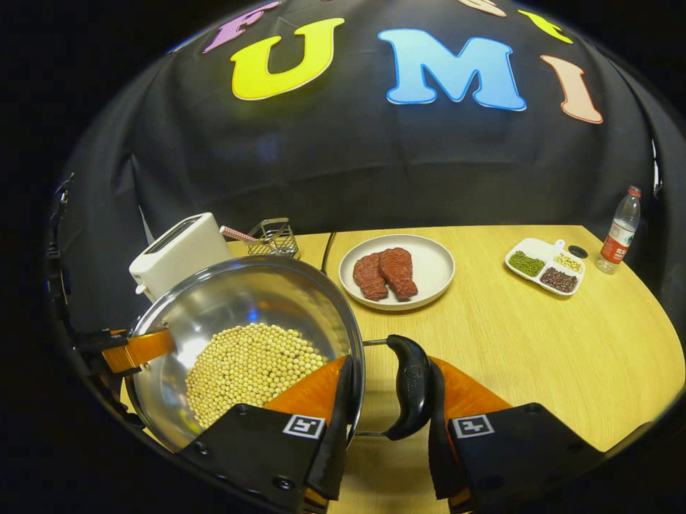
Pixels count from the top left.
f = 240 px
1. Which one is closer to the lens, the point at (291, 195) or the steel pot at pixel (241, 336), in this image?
The closer one is the steel pot at pixel (241, 336).
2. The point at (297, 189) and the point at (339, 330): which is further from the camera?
The more distant is the point at (297, 189).
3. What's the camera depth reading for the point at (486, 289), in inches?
Depth: 13.2 in.
